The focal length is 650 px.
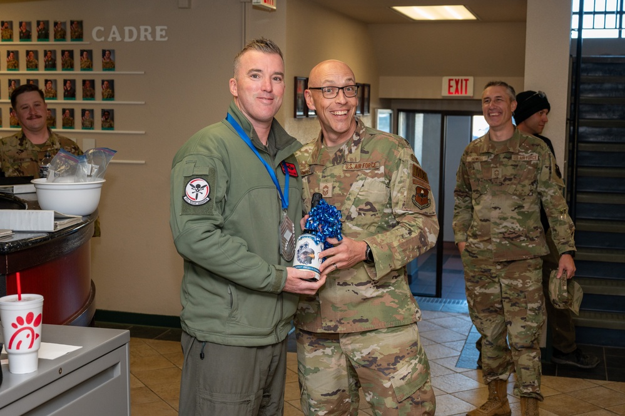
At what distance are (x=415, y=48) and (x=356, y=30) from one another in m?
0.88

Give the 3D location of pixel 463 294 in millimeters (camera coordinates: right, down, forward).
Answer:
(2011, 1147, 8695)

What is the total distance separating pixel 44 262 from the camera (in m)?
2.56

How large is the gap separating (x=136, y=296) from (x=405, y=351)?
12.7ft

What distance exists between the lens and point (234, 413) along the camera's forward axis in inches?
87.6

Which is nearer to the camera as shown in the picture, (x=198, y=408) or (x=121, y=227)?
(x=198, y=408)

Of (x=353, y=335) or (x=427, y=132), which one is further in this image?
(x=427, y=132)

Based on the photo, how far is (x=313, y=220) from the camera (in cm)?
229

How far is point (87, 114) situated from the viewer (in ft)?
19.0

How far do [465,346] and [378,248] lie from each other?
11.6 ft

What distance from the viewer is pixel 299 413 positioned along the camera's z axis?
407 centimetres

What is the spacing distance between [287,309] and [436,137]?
6922 mm

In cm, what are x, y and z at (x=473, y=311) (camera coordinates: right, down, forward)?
(101, 65, 413)

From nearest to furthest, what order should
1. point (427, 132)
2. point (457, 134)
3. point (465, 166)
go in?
point (465, 166) < point (427, 132) < point (457, 134)

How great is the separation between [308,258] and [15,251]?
40.7 inches

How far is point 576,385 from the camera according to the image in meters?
4.68

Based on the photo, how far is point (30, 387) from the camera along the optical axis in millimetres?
1546

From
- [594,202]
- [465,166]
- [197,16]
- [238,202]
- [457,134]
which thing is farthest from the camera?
[457,134]

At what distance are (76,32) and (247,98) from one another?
4084mm

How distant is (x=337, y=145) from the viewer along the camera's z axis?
2717 millimetres

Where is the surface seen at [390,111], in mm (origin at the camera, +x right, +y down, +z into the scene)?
(1002, -1244, 8453)

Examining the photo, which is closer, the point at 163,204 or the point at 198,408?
the point at 198,408

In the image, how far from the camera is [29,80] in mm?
5949
